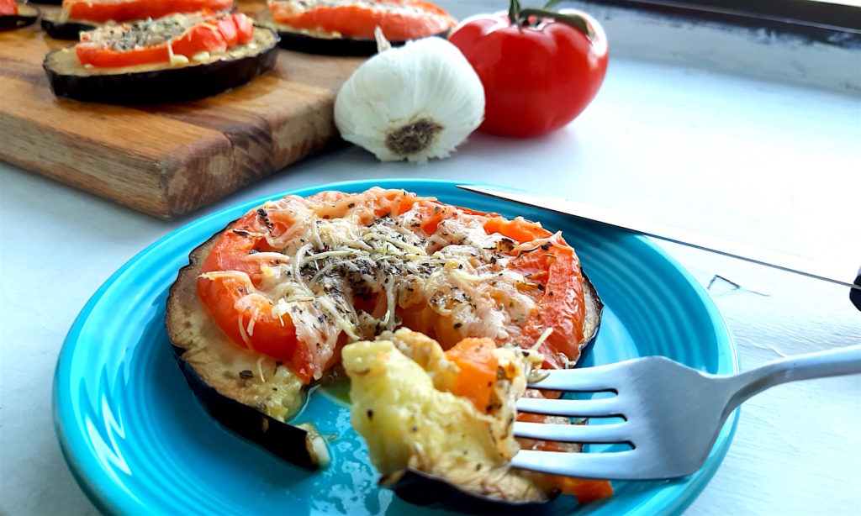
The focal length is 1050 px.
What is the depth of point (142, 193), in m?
0.355
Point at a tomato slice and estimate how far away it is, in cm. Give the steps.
Location: (178, 45)
Endpoints: (78, 58), (252, 28)
Size in pixels = √((252 − 78)² + (58 − 28)²) = 177 px
True size ≈ 7.0 cm
Distance from the camera = focal length × true size ÷ size in pixels = 1050 × 7.0 ÷ 177 = 41.5 cm
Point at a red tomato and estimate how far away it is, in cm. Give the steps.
Location: (533, 68)
Endpoints: (449, 39), (605, 71)
Size in pixels = √((605 − 449)² + (71 − 39)²) = 159 px
True size ≈ 6.4 cm
Distance from the camera = focal length × true size ÷ size in pixels = 1050 × 6.4 ÷ 159 = 42.3 cm
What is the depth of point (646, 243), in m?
0.303
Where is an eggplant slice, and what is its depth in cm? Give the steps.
Location: (261, 408)
Endpoints: (168, 335), (553, 493)
Size in pixels = √((553 − 168)² + (493 − 335)²) = 416 px
True size ≈ 10.0 cm
Distance from the camera = focal length × true size ÷ size in pixels = 1050 × 10.0 ÷ 416 = 25.2 cm
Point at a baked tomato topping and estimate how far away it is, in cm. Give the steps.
Location: (390, 278)
Endpoints: (201, 274), (579, 285)
Size in pixels = √((579 − 201)² + (285 − 274)²) = 378 px
True size ≈ 9.9 cm
Distance from the camera = focal length × true size ÷ size in pixels = 1050 × 9.9 ÷ 378 = 27.5 cm
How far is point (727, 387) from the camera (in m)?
0.237
